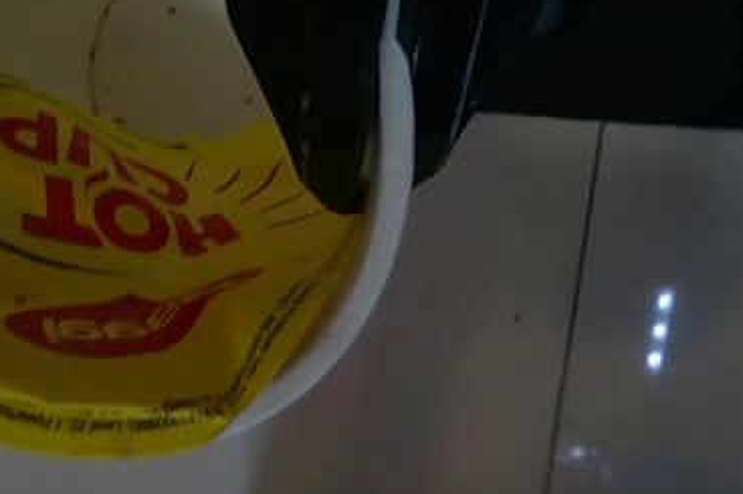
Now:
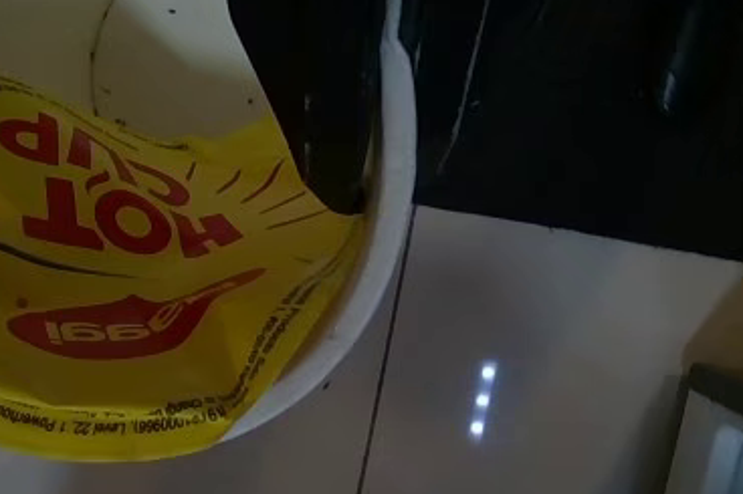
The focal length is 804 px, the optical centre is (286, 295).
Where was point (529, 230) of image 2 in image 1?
[734, 134]
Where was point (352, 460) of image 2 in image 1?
[549, 385]
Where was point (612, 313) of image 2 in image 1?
out of view
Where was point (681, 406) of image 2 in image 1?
out of view
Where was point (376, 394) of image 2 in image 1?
[572, 316]
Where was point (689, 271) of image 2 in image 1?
out of view
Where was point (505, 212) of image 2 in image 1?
[706, 117]
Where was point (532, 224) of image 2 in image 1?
[737, 128]
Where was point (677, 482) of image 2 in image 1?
out of view
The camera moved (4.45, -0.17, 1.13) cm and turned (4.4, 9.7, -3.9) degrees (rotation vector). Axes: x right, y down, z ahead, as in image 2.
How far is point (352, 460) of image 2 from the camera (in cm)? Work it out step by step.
Match in image 1: (549, 385)
Lens distortion: small
Corrected for the turn = (549, 385) rotated by (-4.4, -9.7, 3.9) degrees = (399, 456)
Parallax in x = 399 - 352 = 47 px
Pixels from centre = 399 - 286 = 113 px
Depth = (focal length * move right - pixels from centre * move ahead) / parallax = (804 * 4.45 - 113 * 1.13) / 47 = (3577.8 - 127.69) / 47 = 3450.11 / 47 = 73.4 cm
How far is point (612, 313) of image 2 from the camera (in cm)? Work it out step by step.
Match in image 1: out of view, so can't triangulate
Depth: about 69.5 cm
